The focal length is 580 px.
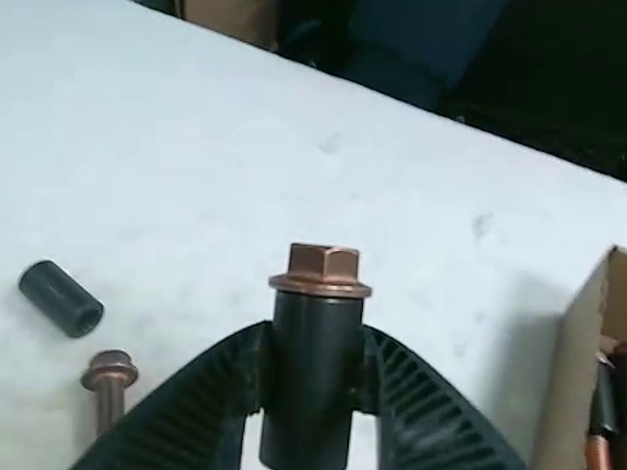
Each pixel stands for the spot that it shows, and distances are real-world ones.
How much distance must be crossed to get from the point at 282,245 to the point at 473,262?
0.347ft

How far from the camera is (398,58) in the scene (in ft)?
1.276

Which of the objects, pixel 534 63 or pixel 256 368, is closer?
pixel 256 368

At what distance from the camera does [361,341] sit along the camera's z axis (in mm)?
123

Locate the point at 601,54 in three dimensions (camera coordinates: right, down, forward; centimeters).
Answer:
(19.5, -12.2, 39.7)

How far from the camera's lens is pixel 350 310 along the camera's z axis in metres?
0.120

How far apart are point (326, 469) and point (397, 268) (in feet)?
0.634

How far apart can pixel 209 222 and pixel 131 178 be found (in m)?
0.056

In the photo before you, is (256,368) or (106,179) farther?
(106,179)

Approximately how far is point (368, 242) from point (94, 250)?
140 mm

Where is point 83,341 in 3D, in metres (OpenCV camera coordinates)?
(-0.095, 0.044, 0.242)

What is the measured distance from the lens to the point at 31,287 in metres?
0.235

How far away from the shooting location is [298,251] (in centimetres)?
12.7

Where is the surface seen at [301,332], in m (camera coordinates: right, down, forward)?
(-0.002, 0.020, 0.118)

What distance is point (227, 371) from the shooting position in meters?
0.110

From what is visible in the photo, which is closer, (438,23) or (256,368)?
(256,368)

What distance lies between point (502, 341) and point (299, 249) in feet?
0.604

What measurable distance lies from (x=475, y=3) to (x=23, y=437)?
1.078 ft

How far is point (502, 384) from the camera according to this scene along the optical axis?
25.8cm

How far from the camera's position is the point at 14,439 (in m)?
0.207

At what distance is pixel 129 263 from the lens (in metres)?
0.279
